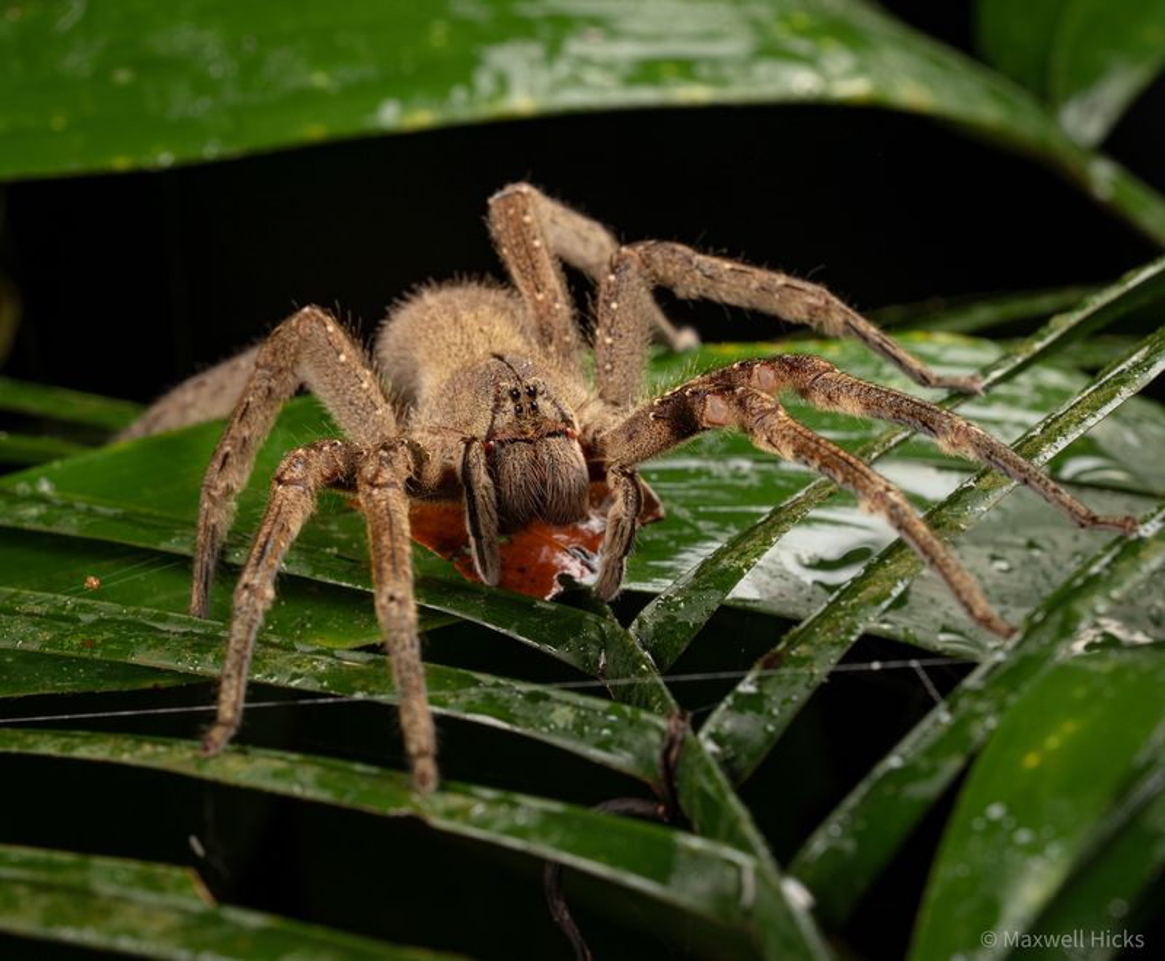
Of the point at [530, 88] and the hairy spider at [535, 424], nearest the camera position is the hairy spider at [535, 424].
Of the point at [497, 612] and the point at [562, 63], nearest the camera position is the point at [497, 612].
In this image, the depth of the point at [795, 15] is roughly 301 mm.
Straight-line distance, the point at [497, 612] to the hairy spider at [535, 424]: 38 mm.
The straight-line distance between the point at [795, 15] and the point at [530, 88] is 51 mm.
